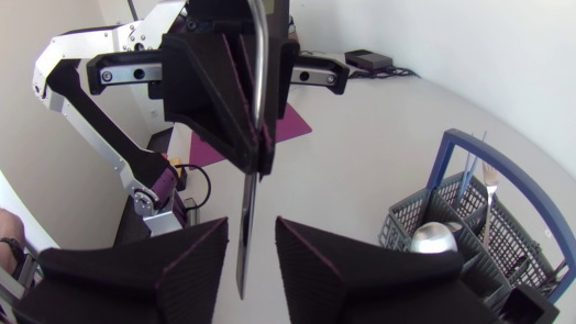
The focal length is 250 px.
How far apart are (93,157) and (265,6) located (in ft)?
4.840

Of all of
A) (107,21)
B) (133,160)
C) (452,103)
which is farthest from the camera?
(107,21)

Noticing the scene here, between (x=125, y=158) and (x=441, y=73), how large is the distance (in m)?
0.990

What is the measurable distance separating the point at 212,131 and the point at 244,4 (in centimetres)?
8.4

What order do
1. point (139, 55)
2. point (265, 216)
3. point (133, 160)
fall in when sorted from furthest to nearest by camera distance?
point (265, 216) → point (133, 160) → point (139, 55)

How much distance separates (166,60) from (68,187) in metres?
1.508

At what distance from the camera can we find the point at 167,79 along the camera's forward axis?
0.372 feet

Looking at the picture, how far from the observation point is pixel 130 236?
4.654 ft

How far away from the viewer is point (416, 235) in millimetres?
178

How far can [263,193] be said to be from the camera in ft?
1.683

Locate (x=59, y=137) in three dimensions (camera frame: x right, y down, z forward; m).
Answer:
(-1.334, -0.140, 1.014)

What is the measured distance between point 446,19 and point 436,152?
1.649 feet

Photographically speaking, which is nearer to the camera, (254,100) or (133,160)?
(254,100)

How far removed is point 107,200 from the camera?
139.4 centimetres

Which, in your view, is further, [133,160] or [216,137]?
[133,160]

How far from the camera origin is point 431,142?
54.6 centimetres

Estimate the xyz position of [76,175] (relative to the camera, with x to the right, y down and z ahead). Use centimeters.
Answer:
(-127.5, 8.9, 111.9)

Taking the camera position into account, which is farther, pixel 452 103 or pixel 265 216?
pixel 452 103

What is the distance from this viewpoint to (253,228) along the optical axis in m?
0.439

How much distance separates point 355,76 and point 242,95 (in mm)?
984

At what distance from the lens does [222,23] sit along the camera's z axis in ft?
0.402

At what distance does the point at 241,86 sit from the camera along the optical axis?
0.102m

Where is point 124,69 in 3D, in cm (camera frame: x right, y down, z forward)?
(-8.9, -5.2, 11.1)
